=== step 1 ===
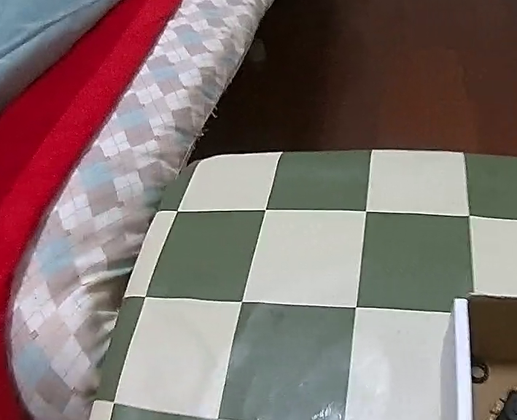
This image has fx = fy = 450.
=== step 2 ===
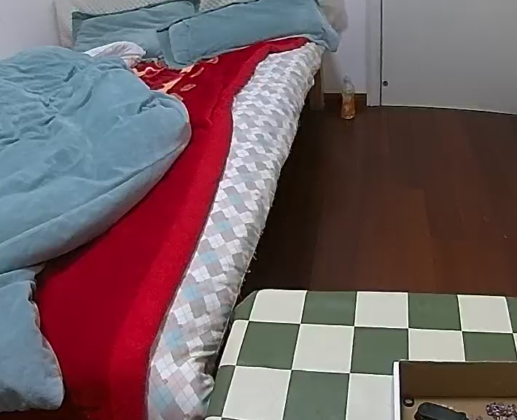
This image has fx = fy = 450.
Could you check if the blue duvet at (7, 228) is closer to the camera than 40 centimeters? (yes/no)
no
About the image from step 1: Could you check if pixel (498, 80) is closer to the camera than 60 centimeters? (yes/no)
no
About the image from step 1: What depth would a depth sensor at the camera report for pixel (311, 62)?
The camera depth at pixel (311, 62) is 132.0 centimeters.
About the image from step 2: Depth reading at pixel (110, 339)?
From the lens, pixel (110, 339) is about 56.6 centimeters away.
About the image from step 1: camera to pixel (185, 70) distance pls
From the lens, pixel (185, 70) is about 53.0 centimeters away.
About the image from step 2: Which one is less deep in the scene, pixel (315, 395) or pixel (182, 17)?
In the depth comparison of pixel (315, 395) and pixel (182, 17), the closer one is pixel (315, 395).
